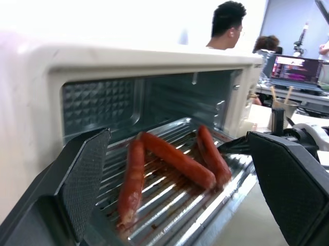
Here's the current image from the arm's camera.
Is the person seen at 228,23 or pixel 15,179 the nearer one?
pixel 15,179
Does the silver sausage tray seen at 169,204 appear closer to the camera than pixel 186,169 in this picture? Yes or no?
yes
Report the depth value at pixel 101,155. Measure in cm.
around 9.3 centimeters
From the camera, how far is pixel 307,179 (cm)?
around 6.2 centimeters
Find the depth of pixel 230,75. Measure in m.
around 0.294 meters
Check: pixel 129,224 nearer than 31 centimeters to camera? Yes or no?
yes
